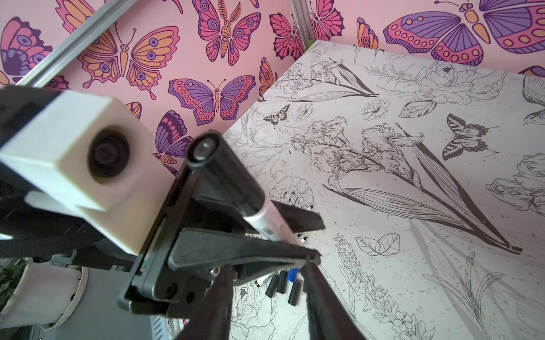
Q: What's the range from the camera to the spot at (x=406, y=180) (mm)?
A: Close to 343 mm.
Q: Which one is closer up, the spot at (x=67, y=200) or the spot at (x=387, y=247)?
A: The spot at (x=67, y=200) is in front.
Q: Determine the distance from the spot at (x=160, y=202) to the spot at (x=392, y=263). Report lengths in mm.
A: Somewhere around 336 mm.
